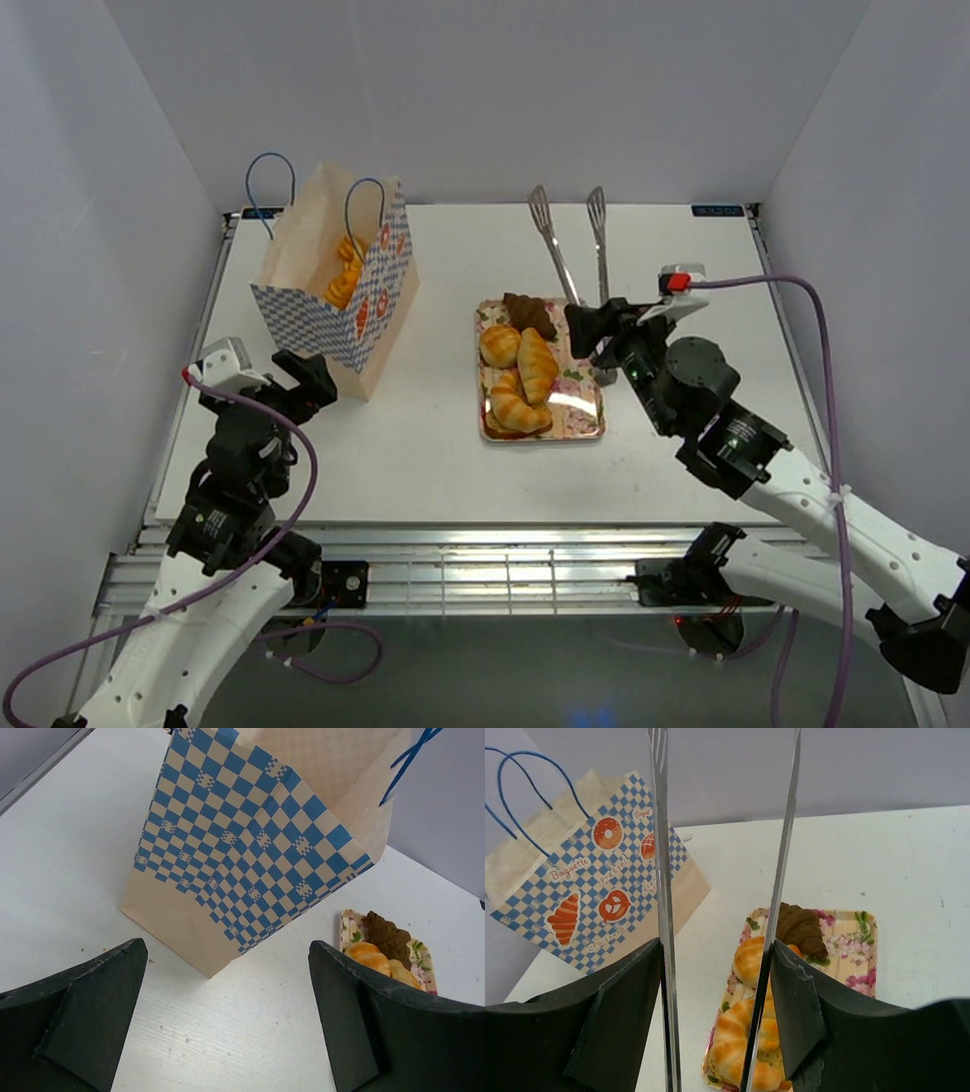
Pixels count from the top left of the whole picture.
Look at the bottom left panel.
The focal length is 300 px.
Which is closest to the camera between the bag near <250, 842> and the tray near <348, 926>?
The bag
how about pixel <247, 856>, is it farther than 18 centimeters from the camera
Yes
